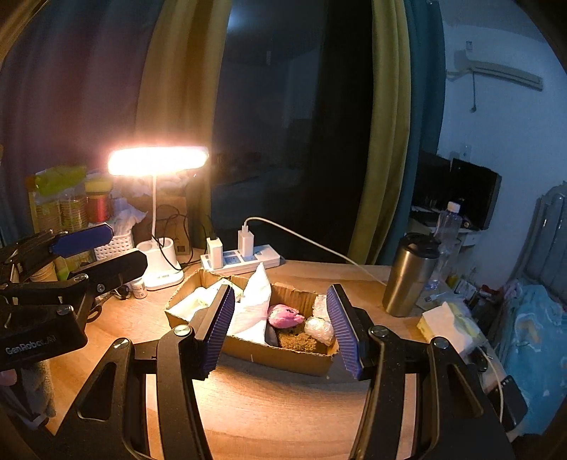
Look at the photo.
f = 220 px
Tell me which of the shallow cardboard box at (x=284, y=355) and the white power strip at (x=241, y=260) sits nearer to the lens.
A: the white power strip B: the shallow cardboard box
B
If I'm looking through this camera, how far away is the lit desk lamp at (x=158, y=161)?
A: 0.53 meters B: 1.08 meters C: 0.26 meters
C
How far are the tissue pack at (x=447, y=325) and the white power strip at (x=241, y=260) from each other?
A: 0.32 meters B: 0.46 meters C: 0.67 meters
B
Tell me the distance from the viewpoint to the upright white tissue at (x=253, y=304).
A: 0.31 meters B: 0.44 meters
A
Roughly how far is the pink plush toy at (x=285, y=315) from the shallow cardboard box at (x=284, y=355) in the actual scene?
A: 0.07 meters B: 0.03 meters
A
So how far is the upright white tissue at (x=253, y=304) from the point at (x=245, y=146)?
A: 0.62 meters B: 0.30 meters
A
